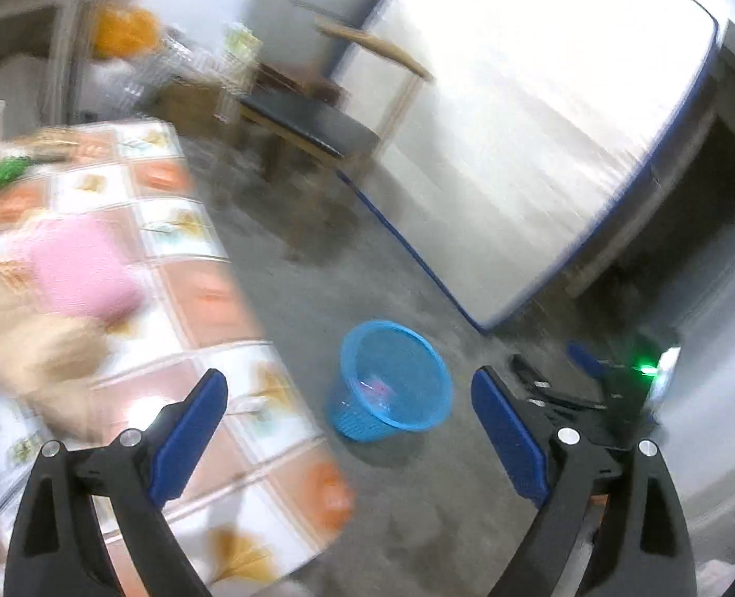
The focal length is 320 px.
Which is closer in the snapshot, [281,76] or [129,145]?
[129,145]

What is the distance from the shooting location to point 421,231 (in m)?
1.343

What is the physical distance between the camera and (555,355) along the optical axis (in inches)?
58.42

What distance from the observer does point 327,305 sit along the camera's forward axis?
0.983 m

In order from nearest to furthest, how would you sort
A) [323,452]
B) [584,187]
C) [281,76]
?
1. [323,452]
2. [584,187]
3. [281,76]

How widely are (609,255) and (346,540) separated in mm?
2374

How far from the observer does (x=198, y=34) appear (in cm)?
125.9

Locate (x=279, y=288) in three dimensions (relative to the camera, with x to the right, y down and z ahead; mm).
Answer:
(-263, -28, 935)

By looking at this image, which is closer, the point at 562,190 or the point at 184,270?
the point at 184,270

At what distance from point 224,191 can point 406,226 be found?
0.785m

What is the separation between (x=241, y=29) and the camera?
125.3cm

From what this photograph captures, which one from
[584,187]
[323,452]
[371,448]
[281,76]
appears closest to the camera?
[323,452]

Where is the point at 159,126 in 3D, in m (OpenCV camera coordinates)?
(-0.319, -0.263, 0.363)

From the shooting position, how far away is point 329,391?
2.601ft

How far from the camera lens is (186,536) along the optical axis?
4.93 inches

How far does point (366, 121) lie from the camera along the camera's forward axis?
1.416 m

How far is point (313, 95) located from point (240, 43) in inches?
30.69

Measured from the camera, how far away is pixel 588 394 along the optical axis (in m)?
1.421

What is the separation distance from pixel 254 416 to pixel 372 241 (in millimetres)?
1169

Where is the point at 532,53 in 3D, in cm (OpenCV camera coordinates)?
(66.4, -93.9, 84.4)

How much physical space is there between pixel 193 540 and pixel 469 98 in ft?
4.696

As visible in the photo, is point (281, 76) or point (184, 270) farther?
point (281, 76)

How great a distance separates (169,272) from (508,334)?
4.613 ft
